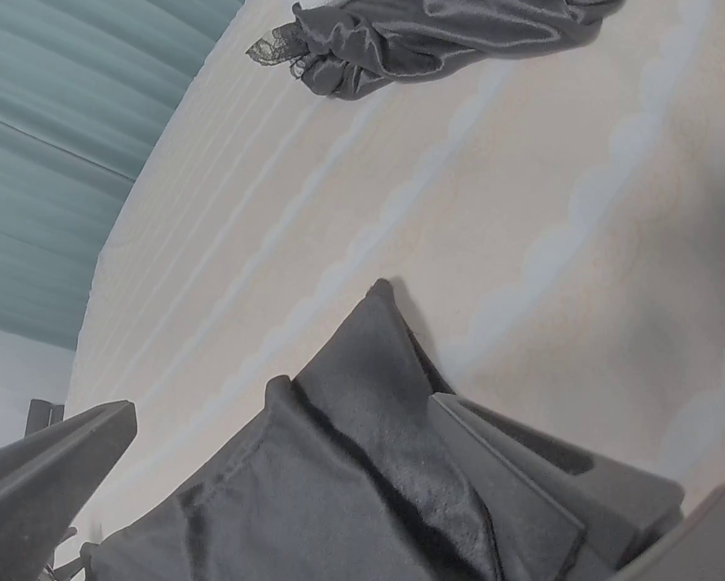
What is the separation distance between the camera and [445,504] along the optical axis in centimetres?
11.0

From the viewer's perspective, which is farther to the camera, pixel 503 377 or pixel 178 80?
pixel 178 80

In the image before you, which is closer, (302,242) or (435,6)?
(435,6)

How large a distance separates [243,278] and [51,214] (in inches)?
69.63

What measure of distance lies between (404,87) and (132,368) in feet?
1.541

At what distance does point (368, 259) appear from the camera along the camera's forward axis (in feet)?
0.571

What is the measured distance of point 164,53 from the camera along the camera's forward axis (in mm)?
950

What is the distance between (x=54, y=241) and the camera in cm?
123.0

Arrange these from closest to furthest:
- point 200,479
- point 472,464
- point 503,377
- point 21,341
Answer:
point 472,464 → point 503,377 → point 200,479 → point 21,341

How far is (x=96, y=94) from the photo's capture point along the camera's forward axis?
2.967ft

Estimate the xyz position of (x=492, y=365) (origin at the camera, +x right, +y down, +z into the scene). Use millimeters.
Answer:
(50, 29, 124)

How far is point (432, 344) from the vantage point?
0.463ft

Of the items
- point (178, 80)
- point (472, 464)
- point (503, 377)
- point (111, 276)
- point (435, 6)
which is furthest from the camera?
point (178, 80)

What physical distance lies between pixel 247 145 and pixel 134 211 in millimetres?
709

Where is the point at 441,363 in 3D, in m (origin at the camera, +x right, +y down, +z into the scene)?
(0.033, 0.030, 0.136)

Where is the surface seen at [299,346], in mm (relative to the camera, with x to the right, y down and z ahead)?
(-36, 34, 188)

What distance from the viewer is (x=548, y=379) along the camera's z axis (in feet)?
0.360

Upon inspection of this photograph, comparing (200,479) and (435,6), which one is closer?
(435,6)

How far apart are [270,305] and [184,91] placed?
143.4 centimetres

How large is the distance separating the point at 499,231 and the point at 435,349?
0.055 m

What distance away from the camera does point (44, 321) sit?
1.523m

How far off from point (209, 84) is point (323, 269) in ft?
2.366

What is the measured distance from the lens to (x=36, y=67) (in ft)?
2.197
